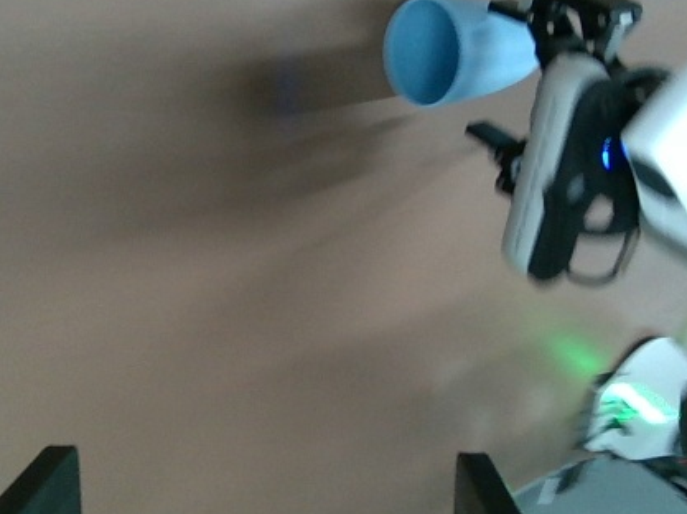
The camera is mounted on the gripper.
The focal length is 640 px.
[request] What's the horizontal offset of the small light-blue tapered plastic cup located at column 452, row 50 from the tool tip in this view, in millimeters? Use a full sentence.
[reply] Taken left-right from the claw, the small light-blue tapered plastic cup located at column 452, row 50 is located 108 mm right.
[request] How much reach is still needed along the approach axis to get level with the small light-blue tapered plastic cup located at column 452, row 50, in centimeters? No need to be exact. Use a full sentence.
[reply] Only counting the approach direction, the small light-blue tapered plastic cup located at column 452, row 50 is forward of the fingertip plane by 29 cm.
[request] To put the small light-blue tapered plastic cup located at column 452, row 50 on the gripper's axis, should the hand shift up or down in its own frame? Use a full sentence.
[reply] To aim directly at the small light-blue tapered plastic cup located at column 452, row 50, the end effector must shift, in its own frame, up.
